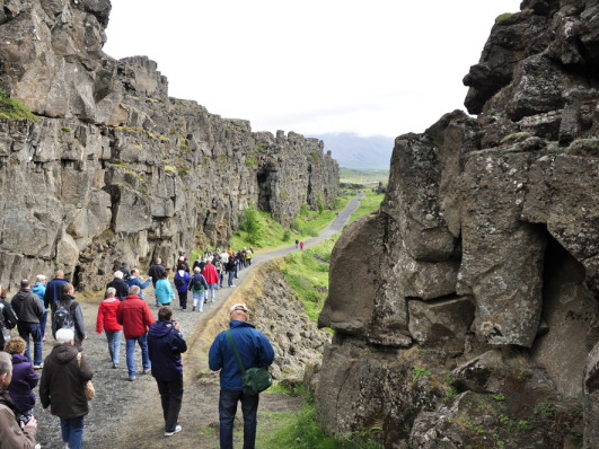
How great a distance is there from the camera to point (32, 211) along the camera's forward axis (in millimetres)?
24968

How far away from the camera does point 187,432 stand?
41.4 feet

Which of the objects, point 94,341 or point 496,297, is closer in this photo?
point 496,297

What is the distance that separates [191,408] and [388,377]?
273 inches

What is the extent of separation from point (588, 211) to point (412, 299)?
4.02 meters

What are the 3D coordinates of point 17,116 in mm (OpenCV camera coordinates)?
(-13113, -5008, 23392)

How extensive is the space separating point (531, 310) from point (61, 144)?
2626 cm

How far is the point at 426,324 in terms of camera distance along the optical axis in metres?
10.1

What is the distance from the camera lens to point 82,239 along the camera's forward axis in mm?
29975

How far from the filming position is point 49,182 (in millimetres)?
26424

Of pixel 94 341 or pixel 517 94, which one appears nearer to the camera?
pixel 517 94

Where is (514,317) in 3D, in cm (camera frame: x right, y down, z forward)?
(356, 154, 844)

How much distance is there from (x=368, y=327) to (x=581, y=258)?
491 centimetres

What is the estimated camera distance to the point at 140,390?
51.6 ft

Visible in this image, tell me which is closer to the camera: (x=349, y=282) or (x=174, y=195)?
(x=349, y=282)

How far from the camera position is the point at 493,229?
860 cm

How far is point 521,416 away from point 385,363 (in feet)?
10.7

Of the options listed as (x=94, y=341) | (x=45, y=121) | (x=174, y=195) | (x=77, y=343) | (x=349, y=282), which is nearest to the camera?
(x=349, y=282)

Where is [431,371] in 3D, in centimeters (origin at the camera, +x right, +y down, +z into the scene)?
(250, 279, 967)

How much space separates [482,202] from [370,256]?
3.32 metres

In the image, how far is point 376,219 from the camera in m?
11.4

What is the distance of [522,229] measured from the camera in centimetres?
838

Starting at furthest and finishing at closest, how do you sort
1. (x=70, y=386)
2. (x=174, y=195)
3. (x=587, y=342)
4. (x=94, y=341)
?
1. (x=174, y=195)
2. (x=94, y=341)
3. (x=70, y=386)
4. (x=587, y=342)
